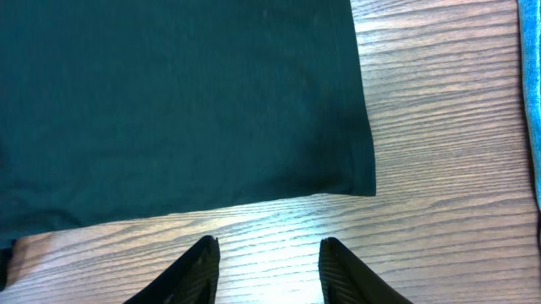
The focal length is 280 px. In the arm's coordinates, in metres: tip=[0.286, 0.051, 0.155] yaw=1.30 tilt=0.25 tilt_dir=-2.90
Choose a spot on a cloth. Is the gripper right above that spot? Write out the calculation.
Cloth: at (532, 110)
Where the gripper would land: (291, 152)
Error right in the picture ≈ 0.181 m
Error up in the picture ≈ 0.043 m
Picture right, in the arm's axes = (cos(yaw), sin(yaw)) = (cos(1.30), sin(1.30)) = (0.267, 0.964)
Picture up, in the arm's axes = (-sin(yaw), cos(yaw)) = (-0.964, 0.267)
Move = error right × picture right + error up × picture up = 0.181 × (0.267, 0.964) + 0.043 × (-0.964, 0.267) = (0.007, 0.186) m
Target = tip + move = (0.286, 0.051) + (0.007, 0.186) = (0.293, 0.237) m
Length of the move = √(0.007² + 0.186²) = 0.186 m
Lined up (within 0.02 m)? 0.186 ≥ 0.02, so no
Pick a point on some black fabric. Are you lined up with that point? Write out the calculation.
Black fabric: at (183, 101)
Where the gripper would land: (291, 152)
Error right in the picture ≈ -0.104 m
Error up in the picture ≈ 0.046 m
Picture right, in the arm's axes = (cos(yaw), sin(yaw)) = (cos(1.30), sin(1.30)) = (0.267, 0.964)
Picture up, in the arm's axes = (-sin(yaw), cos(yaw)) = (-0.964, 0.267)
Move = error right × picture right + error up × picture up = -0.104 × (0.267, 0.964) + 0.046 × (-0.964, 0.267) = (-0.072, -0.088) m
Target = tip + move = (0.286, 0.051) + (-0.072, -0.088) = (0.214, -0.037) m
Length of the move = √((-0.072)² + (-0.088)²) = 0.114 m
Lined up (within 0.02 m)? 0.114 ≥ 0.02, so no
